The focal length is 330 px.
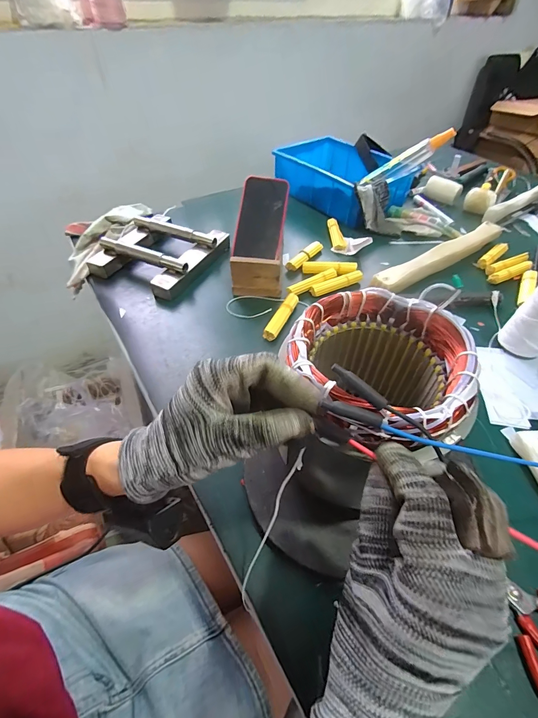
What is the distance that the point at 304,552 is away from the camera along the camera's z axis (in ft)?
0.989

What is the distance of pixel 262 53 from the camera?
3.518 feet

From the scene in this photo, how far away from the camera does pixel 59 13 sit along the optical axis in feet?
2.418

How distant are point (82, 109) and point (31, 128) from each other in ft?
0.495

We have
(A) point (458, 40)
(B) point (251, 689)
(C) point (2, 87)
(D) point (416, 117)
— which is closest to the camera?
(B) point (251, 689)

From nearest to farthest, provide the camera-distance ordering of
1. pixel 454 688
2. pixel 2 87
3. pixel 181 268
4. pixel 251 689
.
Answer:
pixel 454 688 < pixel 251 689 < pixel 181 268 < pixel 2 87

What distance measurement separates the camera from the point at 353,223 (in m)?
0.707

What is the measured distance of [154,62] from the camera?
914 millimetres

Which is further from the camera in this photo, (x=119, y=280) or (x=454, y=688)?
(x=119, y=280)

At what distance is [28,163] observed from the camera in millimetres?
969

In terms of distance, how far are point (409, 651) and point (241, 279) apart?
1.577ft

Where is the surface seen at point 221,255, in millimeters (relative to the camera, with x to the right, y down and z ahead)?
(-90, -197, 634)

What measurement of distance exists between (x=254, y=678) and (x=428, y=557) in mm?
389

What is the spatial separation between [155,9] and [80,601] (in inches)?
51.46

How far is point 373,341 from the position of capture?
0.318m

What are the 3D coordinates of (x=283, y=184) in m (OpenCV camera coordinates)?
(0.026, -0.307, 0.586)

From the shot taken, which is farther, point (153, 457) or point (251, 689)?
point (251, 689)

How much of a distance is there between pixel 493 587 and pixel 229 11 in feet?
4.587

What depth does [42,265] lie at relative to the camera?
42.60 inches

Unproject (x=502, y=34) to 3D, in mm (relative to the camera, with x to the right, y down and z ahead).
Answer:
(941, -1309, 1340)

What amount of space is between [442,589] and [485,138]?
1.888m

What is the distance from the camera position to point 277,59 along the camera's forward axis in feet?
3.693

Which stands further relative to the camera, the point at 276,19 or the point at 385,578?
the point at 276,19
